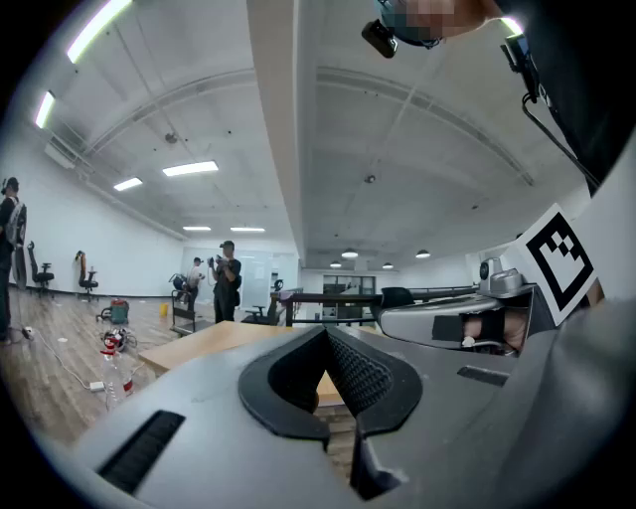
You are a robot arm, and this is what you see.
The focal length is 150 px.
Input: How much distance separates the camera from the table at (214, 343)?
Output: 0.64m
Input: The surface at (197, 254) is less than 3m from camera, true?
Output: No
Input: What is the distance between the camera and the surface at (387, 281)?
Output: 6.50m
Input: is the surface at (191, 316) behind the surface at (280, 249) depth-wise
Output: No
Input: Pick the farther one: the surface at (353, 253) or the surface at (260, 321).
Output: The surface at (353, 253)
